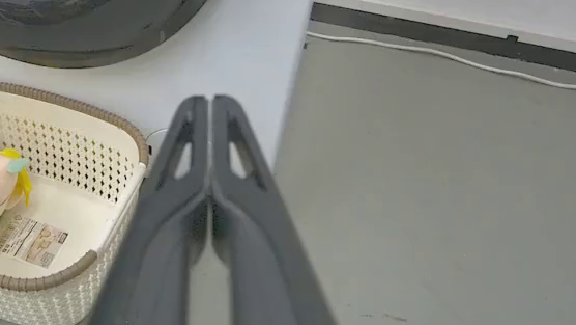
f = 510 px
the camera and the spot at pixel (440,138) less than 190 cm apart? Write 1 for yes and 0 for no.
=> 1
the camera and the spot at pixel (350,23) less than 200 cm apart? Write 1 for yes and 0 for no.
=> 1
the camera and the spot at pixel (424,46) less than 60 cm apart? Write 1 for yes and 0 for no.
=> 0
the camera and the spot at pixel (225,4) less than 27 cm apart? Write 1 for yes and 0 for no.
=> 0
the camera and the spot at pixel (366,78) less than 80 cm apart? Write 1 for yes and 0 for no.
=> 0
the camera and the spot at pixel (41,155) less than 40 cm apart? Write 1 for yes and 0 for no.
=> 0
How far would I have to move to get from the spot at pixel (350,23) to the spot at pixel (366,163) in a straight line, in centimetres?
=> 37.6 cm
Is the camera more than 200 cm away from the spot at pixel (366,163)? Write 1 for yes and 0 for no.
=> 0
